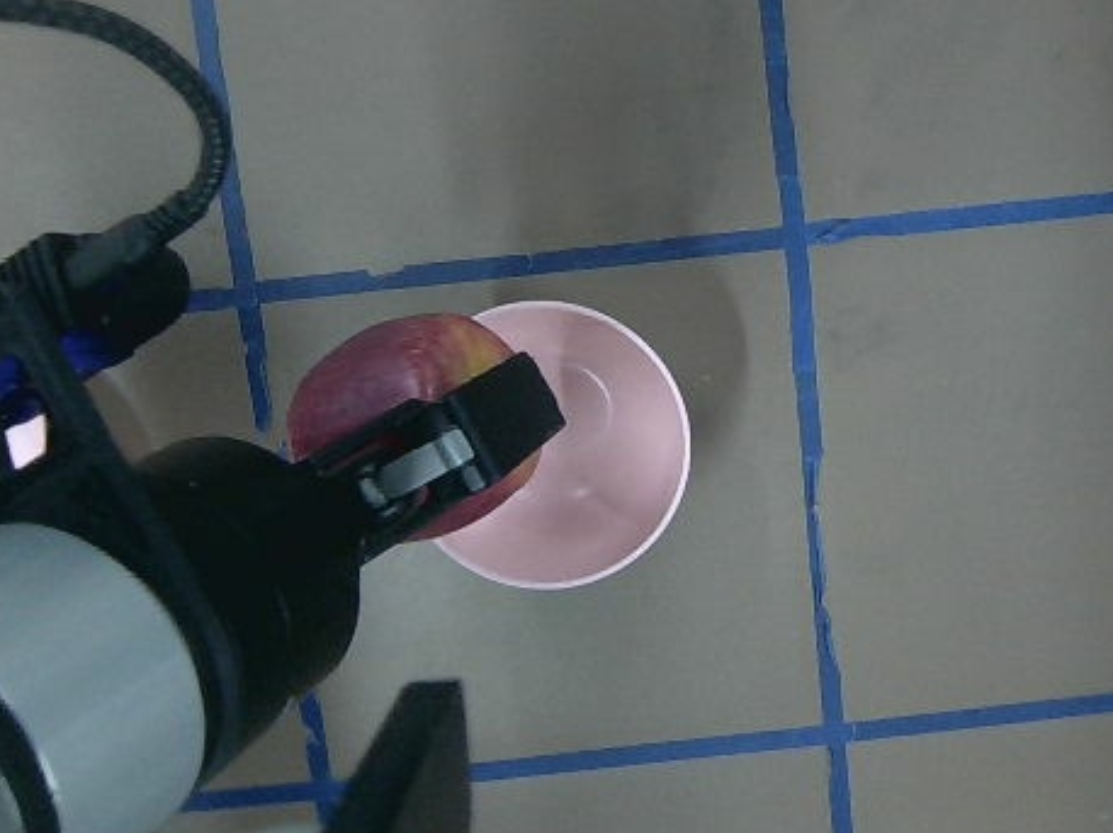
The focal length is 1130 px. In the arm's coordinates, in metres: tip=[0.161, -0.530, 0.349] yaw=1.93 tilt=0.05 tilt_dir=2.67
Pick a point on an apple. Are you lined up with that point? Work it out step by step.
Apple: pixel (414, 358)
Where the gripper would land: (725, 368)
Offset right in the image ≈ -0.100 m
Offset up in the image ≈ 0.027 m
Image right, in the arm's axes = (cos(yaw), sin(yaw)) = (cos(1.93), sin(1.93)) = (-0.352, 0.936)
Image up, in the arm's axes = (-sin(yaw), cos(yaw)) = (-0.936, -0.352)
Move = offset right × image right + offset up × image up = -0.100 × (-0.352, 0.936) + 0.027 × (-0.936, -0.352) = (0.010, -0.103) m
Target = tip + move = (0.161, -0.530) + (0.010, -0.103) = (0.171, -0.633) m
Length of the move = √(0.010² + (-0.103)²) = 0.103 m
Lined up (within 0.02 m)? 0.103 ≥ 0.02, so no
